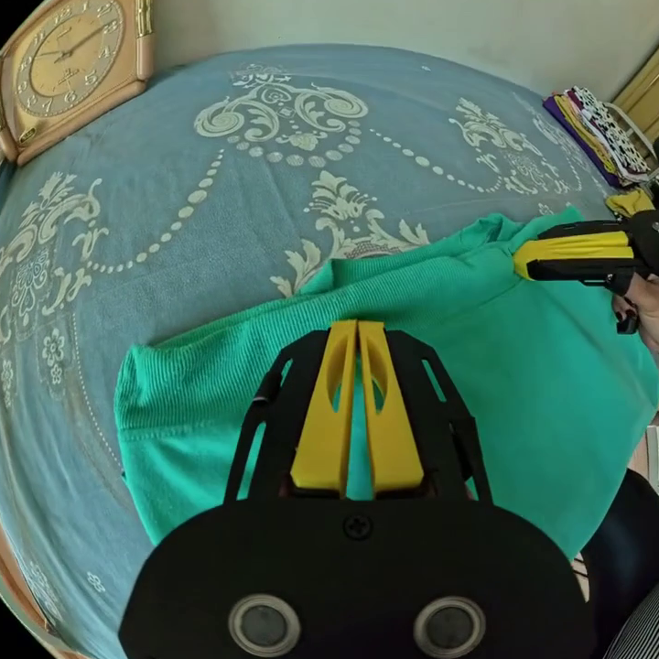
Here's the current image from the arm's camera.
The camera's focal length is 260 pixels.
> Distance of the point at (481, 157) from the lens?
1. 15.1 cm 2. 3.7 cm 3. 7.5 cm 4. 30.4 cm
4.
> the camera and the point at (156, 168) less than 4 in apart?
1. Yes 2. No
2.
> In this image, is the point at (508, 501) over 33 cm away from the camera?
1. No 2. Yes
1.
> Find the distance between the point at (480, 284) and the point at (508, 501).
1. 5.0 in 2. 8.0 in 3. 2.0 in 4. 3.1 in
2.
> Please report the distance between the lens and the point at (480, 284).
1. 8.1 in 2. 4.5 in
1.
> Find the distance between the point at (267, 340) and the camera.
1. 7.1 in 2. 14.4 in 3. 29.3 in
1.
